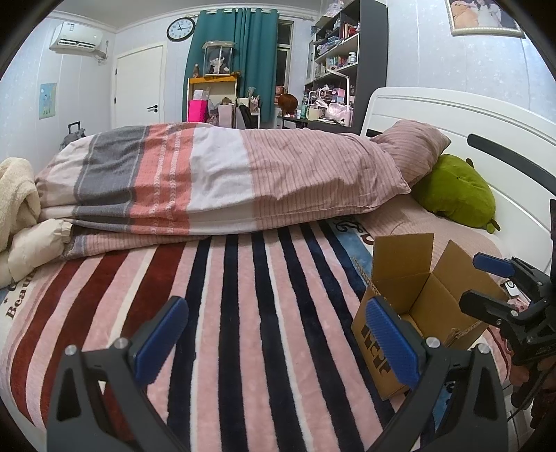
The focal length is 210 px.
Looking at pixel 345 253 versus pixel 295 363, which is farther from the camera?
pixel 345 253

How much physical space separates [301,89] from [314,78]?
1.621 ft

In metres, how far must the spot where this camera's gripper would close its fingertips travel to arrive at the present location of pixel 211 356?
0.226

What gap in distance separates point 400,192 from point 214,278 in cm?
50.3

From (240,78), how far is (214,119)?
2.207 feet

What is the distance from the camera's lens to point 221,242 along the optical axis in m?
0.536

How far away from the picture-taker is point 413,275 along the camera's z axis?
0.296m

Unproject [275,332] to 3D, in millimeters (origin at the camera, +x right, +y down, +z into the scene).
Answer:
(-2, 159, 324)

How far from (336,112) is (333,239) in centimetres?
130.7

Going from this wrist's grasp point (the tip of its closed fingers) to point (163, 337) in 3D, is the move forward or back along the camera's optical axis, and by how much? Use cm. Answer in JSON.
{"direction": "back", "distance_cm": 5.3}

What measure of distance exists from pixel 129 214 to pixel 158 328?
0.479 meters

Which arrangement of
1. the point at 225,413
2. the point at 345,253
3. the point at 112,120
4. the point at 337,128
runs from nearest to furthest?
the point at 225,413
the point at 345,253
the point at 337,128
the point at 112,120

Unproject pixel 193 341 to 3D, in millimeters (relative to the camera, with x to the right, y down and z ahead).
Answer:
(-132, 168, 289)

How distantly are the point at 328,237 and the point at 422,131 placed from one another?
0.465m

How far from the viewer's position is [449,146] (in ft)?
2.069

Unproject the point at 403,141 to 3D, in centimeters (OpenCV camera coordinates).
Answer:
(38.3, -28.3, 51.6)

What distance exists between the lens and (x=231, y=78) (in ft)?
6.778

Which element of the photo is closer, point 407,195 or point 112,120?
point 407,195

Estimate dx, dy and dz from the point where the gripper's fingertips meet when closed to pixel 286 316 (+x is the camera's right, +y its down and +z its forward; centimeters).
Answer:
(1.6, 10.7, 22.3)

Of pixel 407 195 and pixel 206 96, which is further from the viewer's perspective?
pixel 206 96

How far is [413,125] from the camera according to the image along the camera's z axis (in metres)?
0.509

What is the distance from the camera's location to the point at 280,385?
24.4cm

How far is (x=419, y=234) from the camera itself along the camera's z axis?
0.930ft

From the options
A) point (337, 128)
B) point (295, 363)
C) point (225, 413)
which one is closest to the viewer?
point (225, 413)

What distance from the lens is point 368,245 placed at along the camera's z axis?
555 millimetres

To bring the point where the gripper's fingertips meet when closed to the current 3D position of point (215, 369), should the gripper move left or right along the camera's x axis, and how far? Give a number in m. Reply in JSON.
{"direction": "left", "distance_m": 0.088}

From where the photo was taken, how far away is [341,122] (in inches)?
55.11
